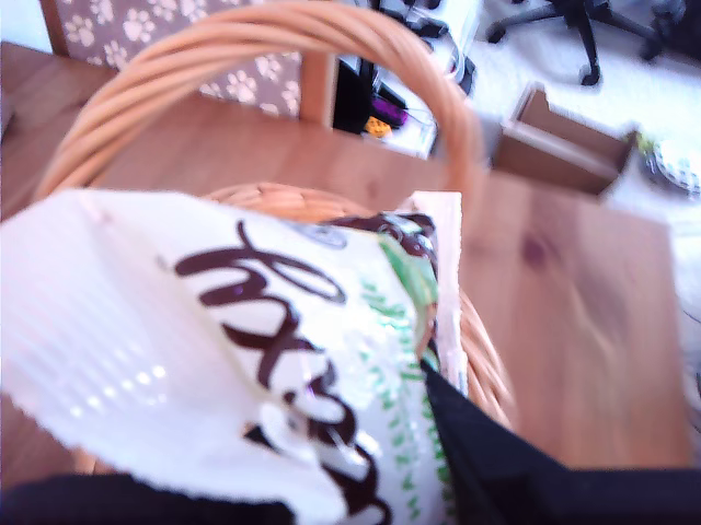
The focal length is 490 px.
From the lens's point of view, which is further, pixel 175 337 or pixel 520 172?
pixel 520 172

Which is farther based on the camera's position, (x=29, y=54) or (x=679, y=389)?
(x=29, y=54)

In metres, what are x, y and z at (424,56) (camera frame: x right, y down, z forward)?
(0.021, -0.067, 0.157)

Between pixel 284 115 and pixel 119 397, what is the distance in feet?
1.622

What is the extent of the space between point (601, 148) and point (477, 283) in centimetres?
139.3

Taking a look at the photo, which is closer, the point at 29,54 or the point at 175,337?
the point at 175,337

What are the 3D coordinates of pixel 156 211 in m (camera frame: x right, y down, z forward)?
(-0.032, -0.009, 0.078)

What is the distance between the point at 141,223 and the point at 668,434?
1.254 ft

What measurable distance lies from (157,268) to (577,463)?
0.331 metres

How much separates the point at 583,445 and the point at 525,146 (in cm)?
130.9

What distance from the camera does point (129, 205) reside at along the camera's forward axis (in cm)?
7.7

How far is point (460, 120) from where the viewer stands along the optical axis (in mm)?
179

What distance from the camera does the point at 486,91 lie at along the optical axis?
1801mm

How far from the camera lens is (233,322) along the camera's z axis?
2.88 inches

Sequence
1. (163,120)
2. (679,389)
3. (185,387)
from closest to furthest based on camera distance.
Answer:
(185,387) → (679,389) → (163,120)

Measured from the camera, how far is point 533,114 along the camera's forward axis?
161.8cm

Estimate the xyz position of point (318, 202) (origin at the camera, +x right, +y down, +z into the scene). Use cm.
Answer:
(-2.4, -3.9, 29.5)

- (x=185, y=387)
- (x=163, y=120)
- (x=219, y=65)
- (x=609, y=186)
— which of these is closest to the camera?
(x=185, y=387)

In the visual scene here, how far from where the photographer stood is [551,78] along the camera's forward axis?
1.886m

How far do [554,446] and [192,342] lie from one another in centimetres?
32.0

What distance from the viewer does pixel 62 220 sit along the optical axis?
7.4 centimetres

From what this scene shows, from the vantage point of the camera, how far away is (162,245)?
0.076 m

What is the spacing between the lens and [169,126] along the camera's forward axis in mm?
501
